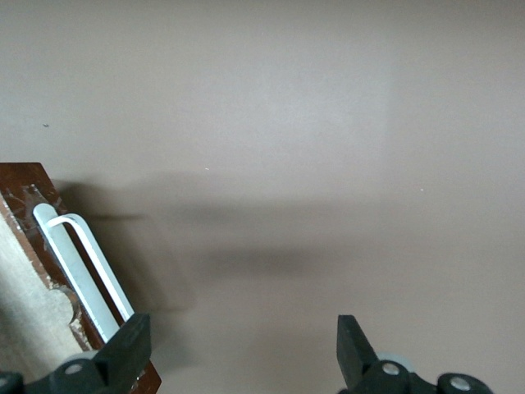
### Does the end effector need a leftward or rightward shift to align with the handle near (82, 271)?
Left.

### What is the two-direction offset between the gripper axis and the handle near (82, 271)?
Left: 8.0 in and down: 2.5 in.

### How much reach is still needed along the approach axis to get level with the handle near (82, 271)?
8.0 in.

